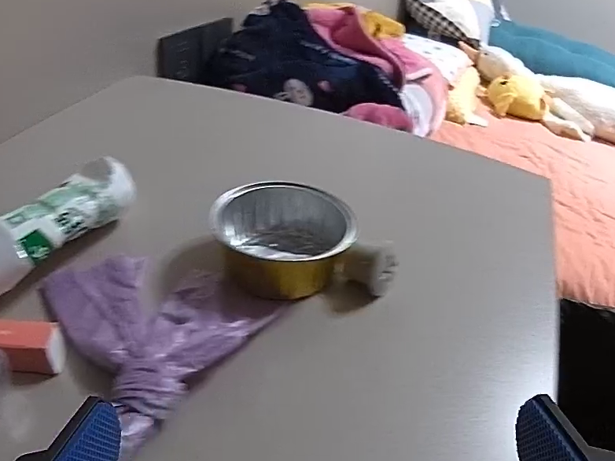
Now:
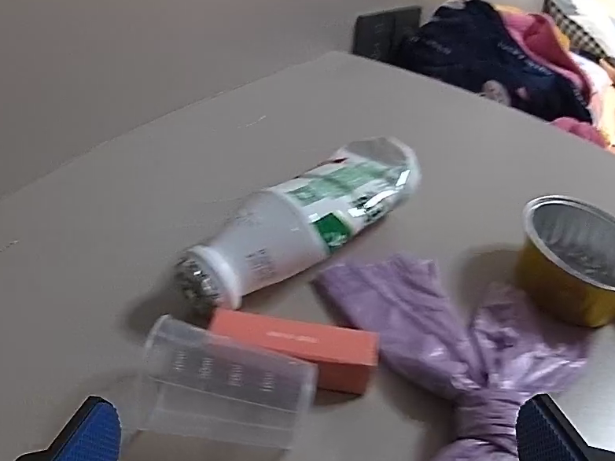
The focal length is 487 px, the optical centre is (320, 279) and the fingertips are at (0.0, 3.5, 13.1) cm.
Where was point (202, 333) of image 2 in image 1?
out of view
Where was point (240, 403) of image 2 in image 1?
out of view
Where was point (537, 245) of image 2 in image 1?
[219, 231]
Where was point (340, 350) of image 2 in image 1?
[28, 339]
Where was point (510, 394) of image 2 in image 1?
[151, 363]
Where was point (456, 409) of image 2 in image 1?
[114, 379]
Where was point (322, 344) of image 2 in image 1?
[14, 335]
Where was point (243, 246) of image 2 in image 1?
out of view
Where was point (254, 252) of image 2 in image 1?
out of view
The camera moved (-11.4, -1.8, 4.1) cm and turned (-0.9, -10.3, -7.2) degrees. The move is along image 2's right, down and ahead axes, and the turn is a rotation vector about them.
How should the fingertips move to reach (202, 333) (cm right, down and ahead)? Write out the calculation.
Match in image 1: out of view, so can't triangulate
Estimated depth ≈ 17.1 cm
Right of the camera = (x - centre x) × depth / focal length = (202 - 320) × 17.1 / 487 = -4.1 cm
Down from the camera = (y - centre y) × depth / focal length = (333 - 279) × 17.1 / 487 = 1.9 cm
From the fingertips = (right, down, depth) - fingertips = (-4.1, 1.9, 17.1) - (0.0, 3.5, 13.1) = (-4.1, -1.6, 4.0) cm
Between the fingers? no
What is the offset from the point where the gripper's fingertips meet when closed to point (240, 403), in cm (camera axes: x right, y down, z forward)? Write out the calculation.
Match in image 1: out of view, so can't triangulate
Estimated depth ≈ 17.1 cm
Right of the camera ≈ -2.9 cm
Down from the camera ≈ 4.5 cm
From the fingertips = (right, down, depth) - fingertips = (-2.9, 4.5, 17.1) - (0.0, 3.5, 13.1) = (-2.9, 1.0, 4.0) cm
Between the fingers? no
